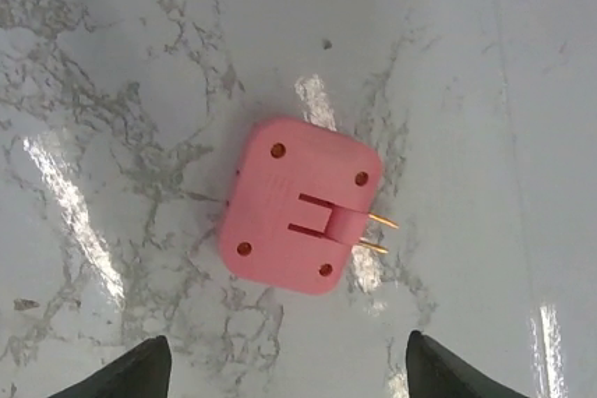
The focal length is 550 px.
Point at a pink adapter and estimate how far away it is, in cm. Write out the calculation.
Location: (295, 219)
Endpoints: (290, 290), (336, 133)
Apparent span = sqrt((336 - 290)^2 + (290 - 133)^2) = 164 px
Actual span ≈ 6.5 cm
Depth = focal length * actual span / apparent span = 550 * 6.5 / 164 = 21.8 cm
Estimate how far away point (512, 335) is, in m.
0.29
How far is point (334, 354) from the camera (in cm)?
26.5
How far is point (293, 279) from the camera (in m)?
0.23
